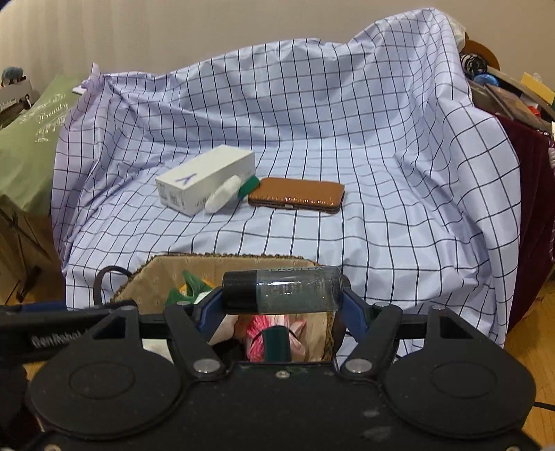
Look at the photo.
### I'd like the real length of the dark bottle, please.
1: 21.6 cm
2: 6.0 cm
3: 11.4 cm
2

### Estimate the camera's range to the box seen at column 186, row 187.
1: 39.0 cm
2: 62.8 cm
1

